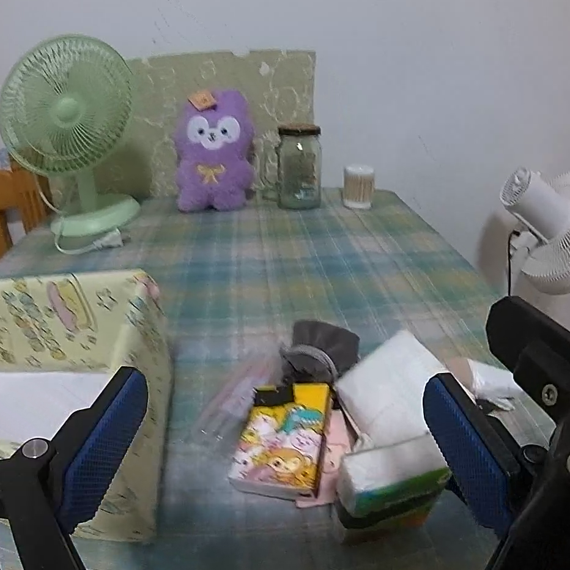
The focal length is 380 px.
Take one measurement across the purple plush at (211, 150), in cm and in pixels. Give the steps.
Physical size ≈ 12.6 cm
Edge pixels: (177, 152), (249, 149)
Apparent size = √((249 - 177)² + (152 - 149)²) = 72 px
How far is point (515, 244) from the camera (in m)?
0.683
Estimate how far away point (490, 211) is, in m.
0.819
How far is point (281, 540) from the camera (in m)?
0.173
